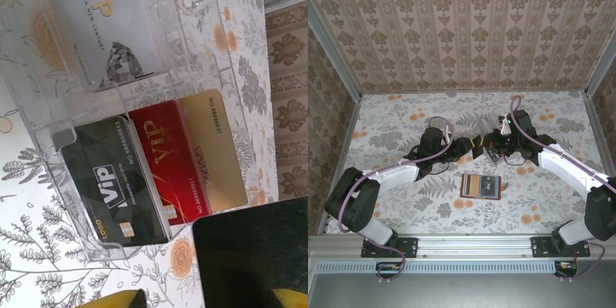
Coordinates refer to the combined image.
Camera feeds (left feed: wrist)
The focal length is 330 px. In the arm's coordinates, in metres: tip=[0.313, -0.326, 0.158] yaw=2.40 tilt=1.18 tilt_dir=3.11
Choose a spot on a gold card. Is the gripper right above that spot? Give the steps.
Gold card: at (214, 148)
Going straight down, the gripper lands at: (206, 304)
Gap right in the image ≈ 0.111 m
Gap up in the image ≈ 0.084 m
Image right, in the arm's axes = (cos(yaw), sin(yaw)) = (cos(2.40), sin(2.40)) = (-0.737, 0.675)
Image up, in the arm's axes = (-sin(yaw), cos(yaw)) = (-0.675, -0.737)
Move = gap right × image right + gap up × image up = 0.111 × (-0.737, 0.675) + 0.084 × (-0.675, -0.737) = (-0.139, 0.013) m
Target = tip + move = (0.313, -0.326) + (-0.139, 0.013) = (0.174, -0.313) m
Length of the move = √((-0.139)² + 0.013²) = 0.140 m
Lined up (within 0.02 m)? 0.140 ≥ 0.02, so no
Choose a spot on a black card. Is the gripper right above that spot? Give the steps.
Black card: at (112, 187)
Going straight down, the gripper lands at: (206, 304)
Gap right in the image ≈ 0.070 m (measured in the arm's xy plane; from this camera angle, the point appears left of the landing spot)
Gap up in the image ≈ 0.056 m
Image right, in the arm's axes = (cos(yaw), sin(yaw)) = (cos(2.40), sin(2.40)) = (-0.737, 0.675)
Image up, in the arm's axes = (-sin(yaw), cos(yaw)) = (-0.675, -0.737)
Move = gap right × image right + gap up × image up = 0.070 × (-0.737, 0.675) + 0.056 × (-0.675, -0.737) = (-0.089, 0.006) m
Target = tip + move = (0.313, -0.326) + (-0.089, 0.006) = (0.224, -0.320) m
Length of the move = √((-0.089)² + 0.006²) = 0.089 m
Lined up (within 0.02 m)? 0.089 ≥ 0.02, so no
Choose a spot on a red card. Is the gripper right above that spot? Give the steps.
Red card: at (171, 166)
Going straight down, the gripper lands at: (206, 304)
Gap right in the image ≈ 0.092 m (measured in the arm's xy plane; from this camera angle, the point appears left of the landing spot)
Gap up in the image ≈ 0.071 m
Image right, in the arm's axes = (cos(yaw), sin(yaw)) = (cos(2.40), sin(2.40)) = (-0.737, 0.675)
Image up, in the arm's axes = (-sin(yaw), cos(yaw)) = (-0.675, -0.737)
Move = gap right × image right + gap up × image up = 0.092 × (-0.737, 0.675) + 0.071 × (-0.675, -0.737) = (-0.116, 0.010) m
Target = tip + move = (0.313, -0.326) + (-0.116, 0.010) = (0.197, -0.316) m
Length of the move = √((-0.116)² + 0.010²) = 0.116 m
Lined up (within 0.02 m)? 0.116 ≥ 0.02, so no
